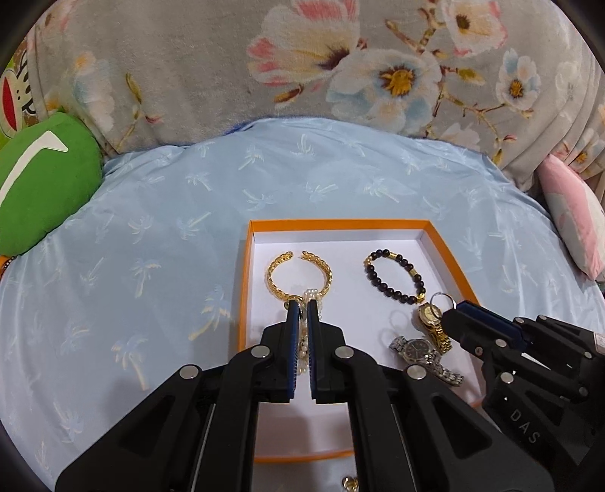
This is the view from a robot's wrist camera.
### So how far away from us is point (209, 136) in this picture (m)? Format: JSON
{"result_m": 0.391}

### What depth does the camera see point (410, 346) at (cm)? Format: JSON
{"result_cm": 16.2}

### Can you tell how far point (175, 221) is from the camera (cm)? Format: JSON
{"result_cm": 25.7}

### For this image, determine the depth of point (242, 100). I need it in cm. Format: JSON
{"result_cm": 34.4}

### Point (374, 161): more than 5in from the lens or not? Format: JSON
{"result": true}

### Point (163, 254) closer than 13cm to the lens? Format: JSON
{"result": false}

